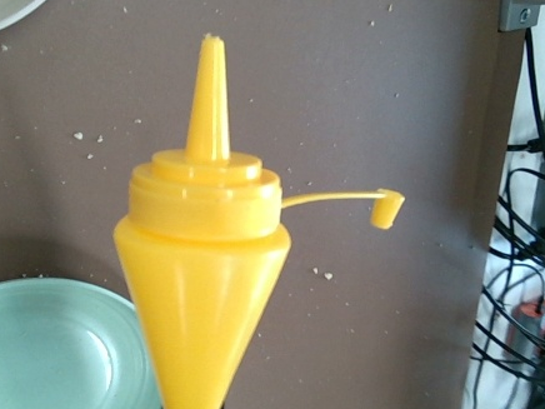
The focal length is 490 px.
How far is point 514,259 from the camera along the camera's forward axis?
1.911 ft

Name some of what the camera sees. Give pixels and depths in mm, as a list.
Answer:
- bottle (203, 289): 109 mm

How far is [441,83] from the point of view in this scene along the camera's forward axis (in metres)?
0.439

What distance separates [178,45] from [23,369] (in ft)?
0.793

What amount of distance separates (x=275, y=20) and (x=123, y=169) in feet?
0.475

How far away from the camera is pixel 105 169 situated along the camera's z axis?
30.8 cm

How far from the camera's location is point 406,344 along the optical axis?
541mm

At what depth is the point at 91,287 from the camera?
0.298m

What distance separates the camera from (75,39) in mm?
277

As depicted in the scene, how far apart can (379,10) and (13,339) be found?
1.159 ft

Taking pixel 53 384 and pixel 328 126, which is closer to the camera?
pixel 53 384

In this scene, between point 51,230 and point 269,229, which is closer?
point 269,229

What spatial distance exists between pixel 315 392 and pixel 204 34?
35.8cm

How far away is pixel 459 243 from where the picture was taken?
0.529 metres

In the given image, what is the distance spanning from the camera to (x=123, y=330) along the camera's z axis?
1.104 ft

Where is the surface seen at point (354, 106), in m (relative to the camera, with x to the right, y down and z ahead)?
(0.064, -0.077, 0.398)

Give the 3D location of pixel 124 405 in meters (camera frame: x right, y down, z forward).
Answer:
(-0.116, 0.158, 0.361)

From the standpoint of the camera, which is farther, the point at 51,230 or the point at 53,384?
the point at 53,384
